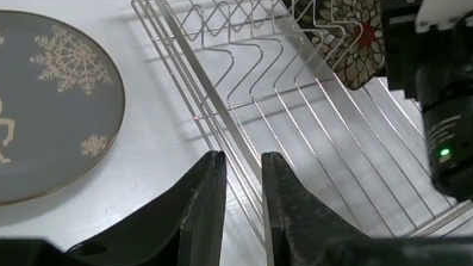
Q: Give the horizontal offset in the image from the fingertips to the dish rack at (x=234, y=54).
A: 2.4 centimetres left
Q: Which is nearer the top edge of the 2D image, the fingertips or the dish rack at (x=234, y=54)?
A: The dish rack at (x=234, y=54)
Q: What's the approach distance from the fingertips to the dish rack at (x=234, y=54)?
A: Approximately 32.3 centimetres
